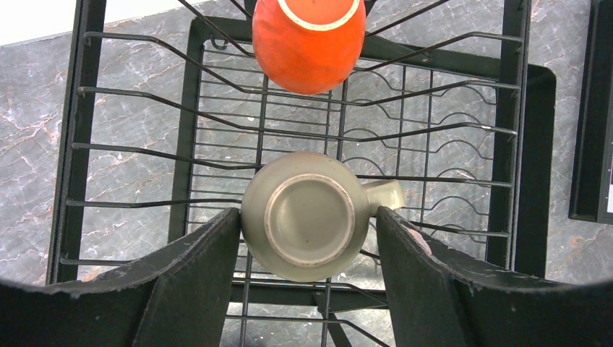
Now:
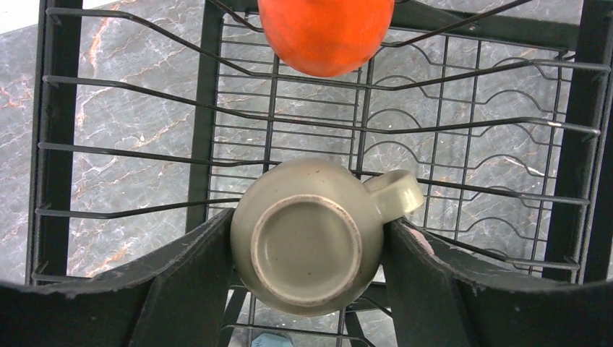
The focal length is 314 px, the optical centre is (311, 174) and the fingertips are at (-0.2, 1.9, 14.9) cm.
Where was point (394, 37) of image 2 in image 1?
[359, 65]
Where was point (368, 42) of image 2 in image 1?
[344, 66]
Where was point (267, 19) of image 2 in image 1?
[262, 45]
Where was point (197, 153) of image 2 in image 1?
[179, 169]
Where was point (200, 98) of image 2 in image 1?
[183, 116]
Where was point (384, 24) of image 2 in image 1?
[356, 52]
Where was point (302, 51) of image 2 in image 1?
[291, 72]
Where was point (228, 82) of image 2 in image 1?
[208, 103]
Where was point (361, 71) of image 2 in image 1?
[331, 95]
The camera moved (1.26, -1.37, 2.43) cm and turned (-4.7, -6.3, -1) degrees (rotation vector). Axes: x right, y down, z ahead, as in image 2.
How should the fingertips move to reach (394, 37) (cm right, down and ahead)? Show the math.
Same point in image 1: (359, 65)
Lens distortion: small
Corrected for the turn = (359, 65) rotated by (4.7, 6.3, 1) degrees = (400, 33)
Shift in x = 400 - 394 = 6 px, too small to triangulate
Estimated depth ~ 33.2 cm
Right of the camera = (x - centre x) * depth / focal length = (394 - 311) * 33.2 / 314 = 8.8 cm
Down from the camera = (y - centre y) * depth / focal length = (37 - 174) * 33.2 / 314 = -14.5 cm
From the fingertips = (right, down, depth) - fingertips = (8.8, -14.5, 33.2) - (-0.2, 1.9, 14.9) = (9.0, -16.4, 18.3) cm
Is that point where the fingertips would close? no
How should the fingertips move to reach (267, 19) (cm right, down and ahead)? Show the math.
Same point in image 1: (262, 45)
Lens distortion: small
Corrected for the turn = (262, 45) rotated by (4.7, 6.3, 1) degrees = (298, 15)
Shift in x = 298 - 267 = 31 px
Pixels from centre = 298 - 311 = -13 px
Depth = (focal length * move right - pixels from centre * move ahead) / shift = (314 * 1.26 - (-13) * 2.43) / 31 = (395.64 - (-31.59)) / 31 = 427.23 / 31 = 13.8 cm
Right of the camera = (x - centre x) * depth / focal length = (267 - 311) * 13.8 / 314 = -1.9 cm
Down from the camera = (y - centre y) * depth / focal length = (19 - 174) * 13.8 / 314 = -6.8 cm
From the fingertips = (right, down, depth) - fingertips = (-1.9, -6.8, 13.8) - (-0.2, 1.9, 14.9) = (-1.7, -8.7, -1.1) cm
Is that point where the fingertips would close? no
